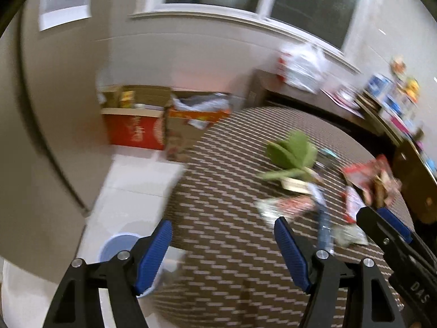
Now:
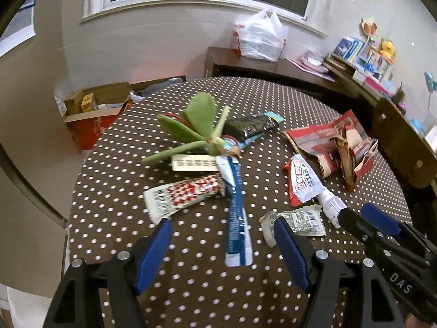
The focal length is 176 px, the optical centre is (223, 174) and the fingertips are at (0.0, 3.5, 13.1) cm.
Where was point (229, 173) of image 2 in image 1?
[319, 197]
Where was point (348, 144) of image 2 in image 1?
[382, 183]
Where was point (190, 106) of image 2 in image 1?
[291, 140]
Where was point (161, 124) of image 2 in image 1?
[267, 150]
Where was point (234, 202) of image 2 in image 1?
[322, 218]
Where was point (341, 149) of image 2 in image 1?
[378, 186]
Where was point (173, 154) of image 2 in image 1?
[281, 176]
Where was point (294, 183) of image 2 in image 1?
[350, 208]
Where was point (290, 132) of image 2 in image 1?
[343, 169]
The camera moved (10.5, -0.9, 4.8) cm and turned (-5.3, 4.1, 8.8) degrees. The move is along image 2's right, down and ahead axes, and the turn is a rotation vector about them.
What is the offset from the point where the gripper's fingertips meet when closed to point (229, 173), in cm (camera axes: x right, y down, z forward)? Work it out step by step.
In image 1: (319, 197)
Lens distortion: too large to triangulate
Estimated depth ~ 16.9 cm
Right of the camera = (x - centre x) * depth / focal length = (229 - 223) * 16.9 / 176 = 0.6 cm
Down from the camera = (y - centre y) * depth / focal length = (173 - 174) * 16.9 / 176 = -0.1 cm
Offset = (right, down, depth) - fingertips = (0.6, -0.1, 16.9) - (0.0, 3.5, 13.1) = (0.6, -3.6, 3.8) cm
Would the fingertips close on that exact spot? no
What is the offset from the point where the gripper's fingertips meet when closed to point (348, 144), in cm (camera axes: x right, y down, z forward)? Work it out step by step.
In image 1: (382, 183)
Lens distortion: too large to triangulate
Estimated depth ~ 19.3 cm
Right of the camera ~ 17.2 cm
Down from the camera ~ -4.2 cm
Offset = (right, down, depth) - fingertips = (17.2, -4.2, 19.3) - (0.0, 3.5, 13.1) = (17.2, -7.7, 6.2) cm
Would the fingertips close on that exact spot? no
